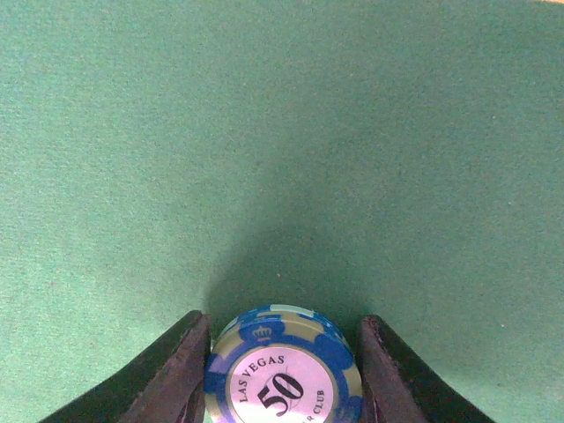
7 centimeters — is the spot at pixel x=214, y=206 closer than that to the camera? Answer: No
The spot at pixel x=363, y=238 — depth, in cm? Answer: The spot at pixel x=363, y=238 sits about 8.8 centimeters away.
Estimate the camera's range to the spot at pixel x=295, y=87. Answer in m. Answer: I'd estimate 0.081 meters.
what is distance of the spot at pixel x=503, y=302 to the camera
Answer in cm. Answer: Maybe 8.8 centimeters.
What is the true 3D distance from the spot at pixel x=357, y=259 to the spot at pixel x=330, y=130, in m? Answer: I'd say 0.033 meters.
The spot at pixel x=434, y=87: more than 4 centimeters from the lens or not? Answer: Yes
